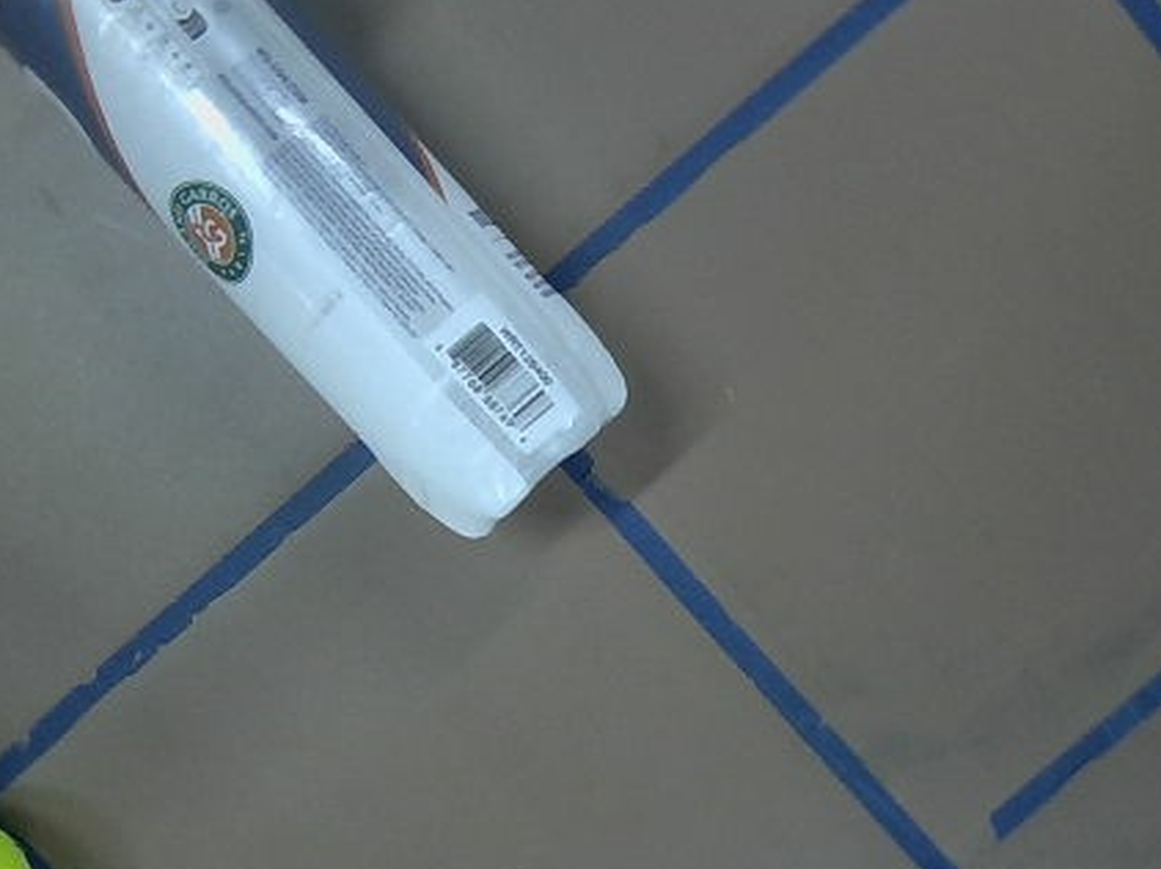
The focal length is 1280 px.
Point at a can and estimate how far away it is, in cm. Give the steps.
Location: (295, 185)
Edges: (201, 262), (380, 100)
Apparent size = sqrt((380 - 201)^2 + (262 - 100)^2) = 241 px
Real size ≈ 6.9 cm
Distance from the camera = focal length * real size / apparent size = 1280 * 6.9 / 241 = 36.6 cm
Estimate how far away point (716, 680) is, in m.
0.441
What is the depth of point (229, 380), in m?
0.429
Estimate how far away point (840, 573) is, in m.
0.437
